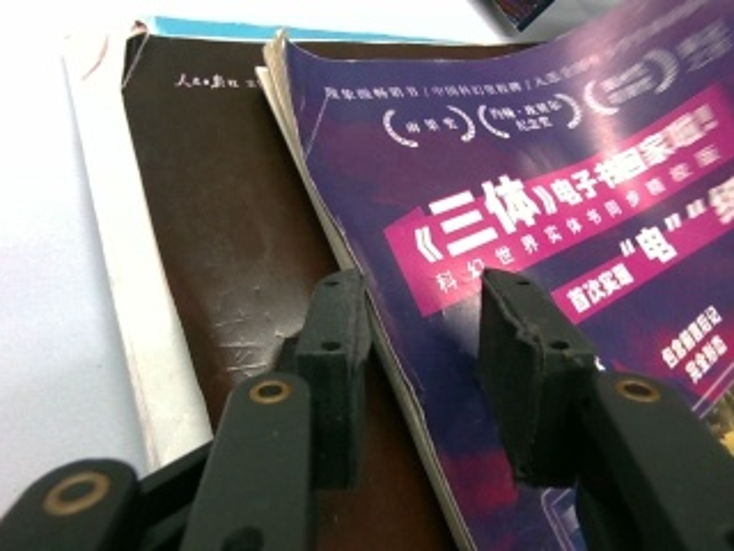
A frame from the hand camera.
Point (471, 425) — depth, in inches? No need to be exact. 4 in
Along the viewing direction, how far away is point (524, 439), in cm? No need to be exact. 7 cm
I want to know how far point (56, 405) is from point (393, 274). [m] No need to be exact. 0.07 m
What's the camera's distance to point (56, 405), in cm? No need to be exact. 10 cm
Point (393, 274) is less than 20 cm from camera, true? yes
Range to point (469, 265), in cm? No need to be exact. 11 cm
